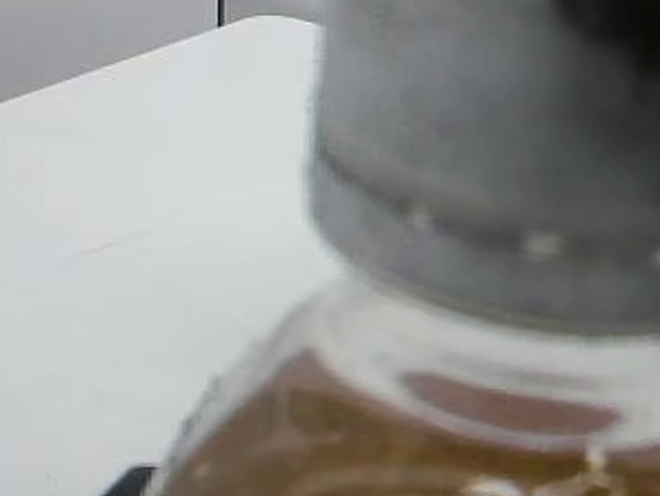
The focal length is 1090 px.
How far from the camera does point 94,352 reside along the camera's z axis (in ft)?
1.090

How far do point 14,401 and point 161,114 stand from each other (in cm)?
20.9

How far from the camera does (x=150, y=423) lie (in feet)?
0.996

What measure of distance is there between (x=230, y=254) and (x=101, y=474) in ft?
0.387

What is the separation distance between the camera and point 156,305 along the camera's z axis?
1.167 feet

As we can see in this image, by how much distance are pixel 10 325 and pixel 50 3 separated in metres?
0.300

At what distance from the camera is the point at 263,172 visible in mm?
448

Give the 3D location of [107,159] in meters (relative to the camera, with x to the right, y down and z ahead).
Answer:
(-0.088, -0.036, 0.448)

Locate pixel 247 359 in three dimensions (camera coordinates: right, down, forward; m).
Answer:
(-0.022, 0.030, 0.301)

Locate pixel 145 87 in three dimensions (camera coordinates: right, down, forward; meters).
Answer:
(-0.085, -0.075, 0.520)

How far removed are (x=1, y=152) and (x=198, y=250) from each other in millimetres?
109

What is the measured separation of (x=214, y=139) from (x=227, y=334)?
15.0cm

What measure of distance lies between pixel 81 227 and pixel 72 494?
14.0cm

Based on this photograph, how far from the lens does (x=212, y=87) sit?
0.527 metres

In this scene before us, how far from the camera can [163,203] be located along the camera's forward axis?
0.419 meters

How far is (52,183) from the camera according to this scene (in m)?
0.428

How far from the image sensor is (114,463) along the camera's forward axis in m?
0.289

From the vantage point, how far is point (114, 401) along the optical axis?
12.27 inches
